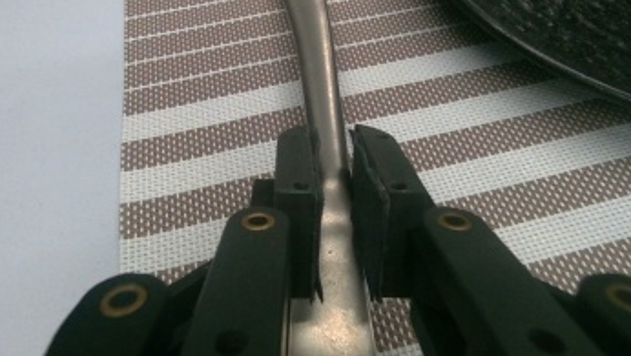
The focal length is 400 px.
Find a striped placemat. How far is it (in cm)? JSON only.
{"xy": [531, 154], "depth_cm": 12.4}
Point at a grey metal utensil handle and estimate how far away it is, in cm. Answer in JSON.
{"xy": [331, 331], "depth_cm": 8.2}
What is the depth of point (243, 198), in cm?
12.1
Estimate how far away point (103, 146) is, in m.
0.133
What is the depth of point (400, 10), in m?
0.161
